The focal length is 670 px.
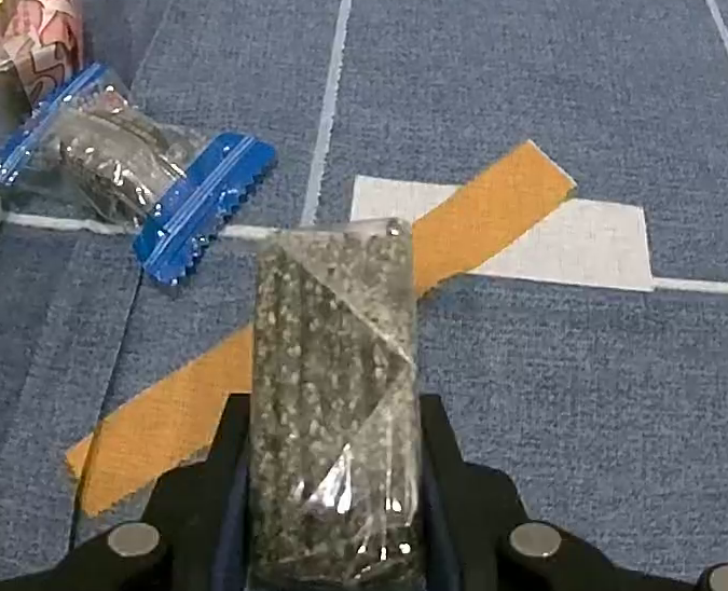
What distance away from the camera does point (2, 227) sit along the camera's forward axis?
0.504 ft

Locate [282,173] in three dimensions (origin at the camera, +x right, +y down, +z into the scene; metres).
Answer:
(-0.020, -0.030, 0.160)

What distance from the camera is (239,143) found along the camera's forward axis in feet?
0.504

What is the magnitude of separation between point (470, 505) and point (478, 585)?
0.050ft

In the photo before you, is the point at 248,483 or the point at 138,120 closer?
the point at 248,483

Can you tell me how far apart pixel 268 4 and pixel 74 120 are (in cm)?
7.5

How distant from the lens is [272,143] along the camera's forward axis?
16.5 cm

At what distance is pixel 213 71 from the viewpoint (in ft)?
0.577

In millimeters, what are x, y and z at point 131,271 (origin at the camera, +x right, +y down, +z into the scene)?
(-54, -5, 149)

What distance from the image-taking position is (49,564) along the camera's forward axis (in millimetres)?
119

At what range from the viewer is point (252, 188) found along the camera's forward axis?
158 millimetres

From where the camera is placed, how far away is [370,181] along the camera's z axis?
0.159m

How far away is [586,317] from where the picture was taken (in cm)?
14.4

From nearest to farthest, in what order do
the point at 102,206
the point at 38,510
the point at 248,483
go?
the point at 248,483 → the point at 38,510 → the point at 102,206

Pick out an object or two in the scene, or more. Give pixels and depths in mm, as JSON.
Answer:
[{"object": "pink-white packet", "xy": [37, 27], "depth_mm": 147}, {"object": "cloth", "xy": [668, 97], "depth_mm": 172}, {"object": "blue-ended dark packet", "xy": [128, 162], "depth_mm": 143}]

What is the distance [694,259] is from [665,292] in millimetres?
13

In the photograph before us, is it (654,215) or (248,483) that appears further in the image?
(654,215)

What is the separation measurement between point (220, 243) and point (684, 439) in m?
0.114
